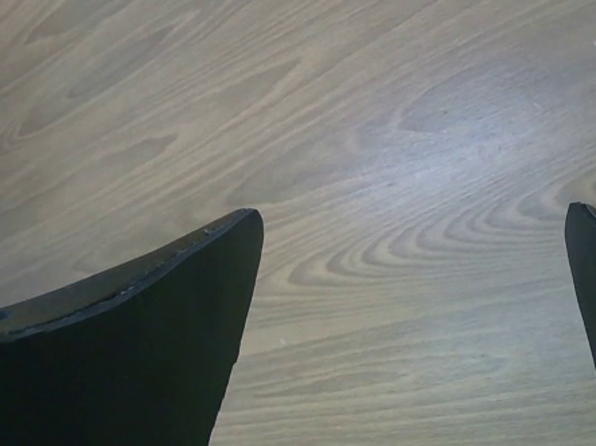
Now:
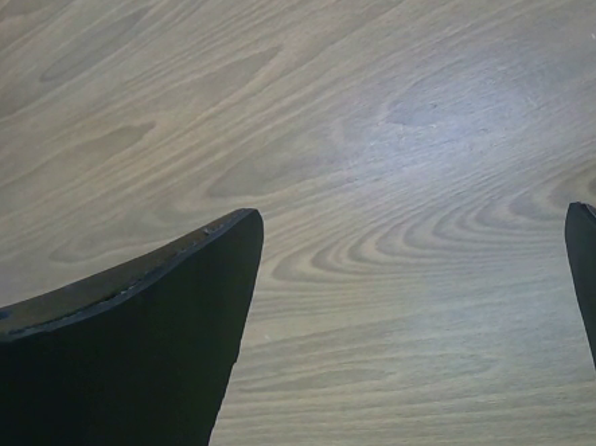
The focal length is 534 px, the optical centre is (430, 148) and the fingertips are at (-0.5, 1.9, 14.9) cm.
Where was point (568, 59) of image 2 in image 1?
[572, 65]
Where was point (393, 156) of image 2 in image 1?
[406, 161]
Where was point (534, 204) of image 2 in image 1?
[541, 205]
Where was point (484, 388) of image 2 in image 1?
[494, 387]
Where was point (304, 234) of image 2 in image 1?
[320, 239]
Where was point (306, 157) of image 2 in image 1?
[321, 165]
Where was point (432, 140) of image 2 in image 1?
[443, 145]
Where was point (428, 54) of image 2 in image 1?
[439, 63]
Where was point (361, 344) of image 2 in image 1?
[374, 346]
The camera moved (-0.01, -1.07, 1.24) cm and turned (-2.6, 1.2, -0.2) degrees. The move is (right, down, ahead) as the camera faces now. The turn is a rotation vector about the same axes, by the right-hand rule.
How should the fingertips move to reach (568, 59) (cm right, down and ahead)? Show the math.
Same point in image 1: (572, 65)
Lens distortion: small
Corrected for the turn = (572, 65) rotated by (2.6, -1.2, 0.2) degrees = (562, 41)
Shift in y = 41 - 59 = -18 px
Pixels from centre = 41 - 148 = -107 px
Depth = (focal length × move down - pixels from centre × move ahead) / shift = (534 × (-1.07) - (-107) × 1.24) / (-18) = (-571.38 - (-132.68)) / (-18) = -438.7 / (-18) = 24.4 cm
Right of the camera = (x - centre x) × depth / focal length = (568 - 430) × 24.4 / 534 = 6.3 cm
Down from the camera = (y - centre y) × depth / focal length = (59 - 148) × 24.4 / 534 = -4.1 cm
Offset = (right, down, depth) - fingertips = (6.3, -4.1, 24.4) - (-0.5, 1.9, 14.9) = (6.8, -6.0, 9.5) cm
Between the fingers? no
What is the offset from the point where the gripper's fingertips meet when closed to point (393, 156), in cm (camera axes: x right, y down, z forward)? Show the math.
Same point in image 1: (406, 161)
Lens distortion: small
Corrected for the turn = (406, 161) rotated by (2.6, -1.2, 0.2) degrees = (395, 137)
Shift in y = 137 - 156 = -19 px
Pixels from centre = 137 - 148 = -11 px
Depth = (focal length × move down - pixels from centre × move ahead) / shift = (534 × (-1.07) - (-11) × 1.24) / (-19) = (-571.38 - (-13.64)) / (-19) = -557.74 / (-19) = 29.4 cm
Right of the camera = (x - centre x) × depth / focal length = (393 - 430) × 29.4 / 534 = -2.0 cm
Down from the camera = (y - centre y) × depth / focal length = (156 - 148) × 29.4 / 534 = 0.4 cm
Offset = (right, down, depth) - fingertips = (-2.0, 0.4, 29.4) - (-0.5, 1.9, 14.9) = (-1.5, -1.5, 14.5) cm
Between the fingers? no
